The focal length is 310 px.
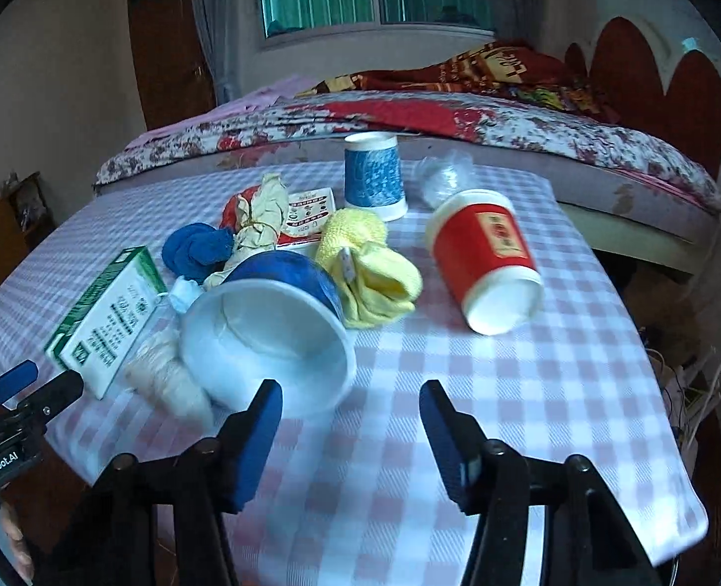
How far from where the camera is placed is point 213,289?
0.373ft

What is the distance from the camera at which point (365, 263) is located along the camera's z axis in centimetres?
14.0

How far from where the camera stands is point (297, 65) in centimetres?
157.6

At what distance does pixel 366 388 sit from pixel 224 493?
0.357 ft

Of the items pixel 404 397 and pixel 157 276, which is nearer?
pixel 404 397

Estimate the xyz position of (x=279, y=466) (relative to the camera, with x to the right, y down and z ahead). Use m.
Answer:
(-0.039, 0.084, 0.128)

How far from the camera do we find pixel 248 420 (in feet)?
0.286

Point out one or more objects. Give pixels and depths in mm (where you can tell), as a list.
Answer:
- upright blue patterned cup (374, 175): 281 mm
- tipped blue paper cup (271, 334)
- small printed packet (308, 213): 269 mm
- red paper cup (487, 258): 161 mm

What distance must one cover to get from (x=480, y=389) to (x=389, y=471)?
68 millimetres

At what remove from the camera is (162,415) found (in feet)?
0.492

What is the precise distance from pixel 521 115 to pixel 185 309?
2.148 ft

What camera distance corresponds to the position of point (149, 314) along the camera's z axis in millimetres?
223

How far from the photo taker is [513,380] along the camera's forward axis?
0.505 ft

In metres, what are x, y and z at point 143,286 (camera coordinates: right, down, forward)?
(-0.187, -0.008, 0.215)

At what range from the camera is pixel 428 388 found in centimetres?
10.7

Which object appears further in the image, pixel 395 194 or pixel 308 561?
pixel 395 194

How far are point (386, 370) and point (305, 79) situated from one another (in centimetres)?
177.9

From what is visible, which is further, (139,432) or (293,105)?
(293,105)
